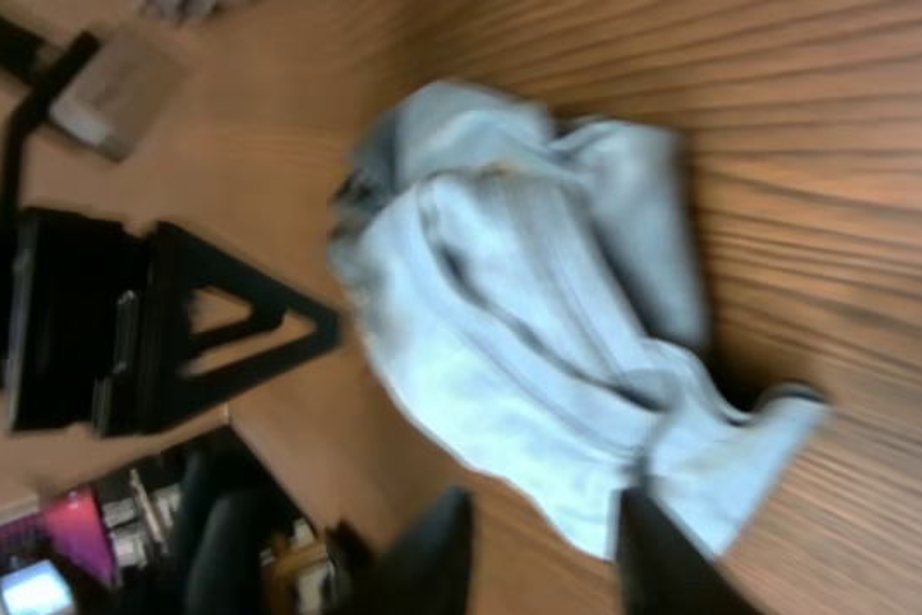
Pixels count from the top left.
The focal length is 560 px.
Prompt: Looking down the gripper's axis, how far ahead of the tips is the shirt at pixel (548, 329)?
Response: About 0.105 m, forward only.

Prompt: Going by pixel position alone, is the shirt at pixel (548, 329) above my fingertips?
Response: Yes.

